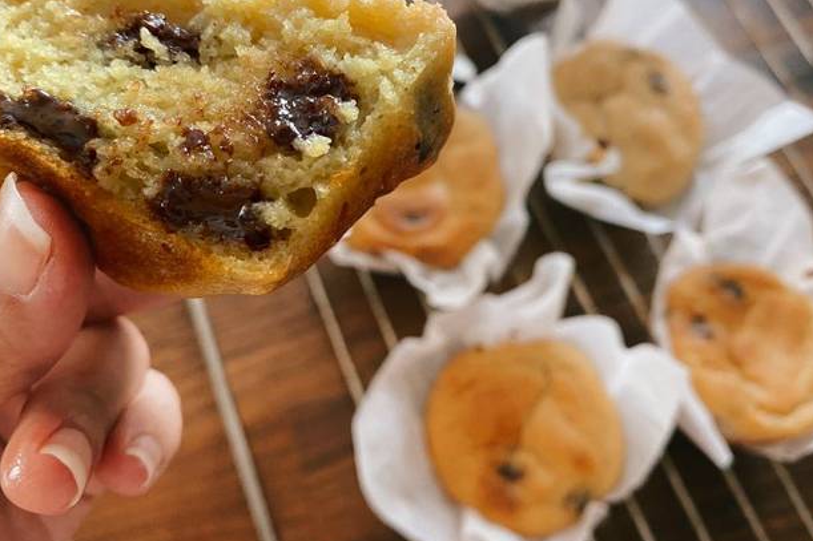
> Camera distance of the white paper liner at x=496, y=324?
13.9 inches
> What's the distance to the chocolate chip at x=212, y=208 from the camera position?
8.2 inches
> i need the depth for the bitten muffin at x=188, y=107
8.4 inches
> Verify: the spot at pixel x=221, y=16 has smaller depth from the camera than the spot at pixel x=417, y=299.
Yes
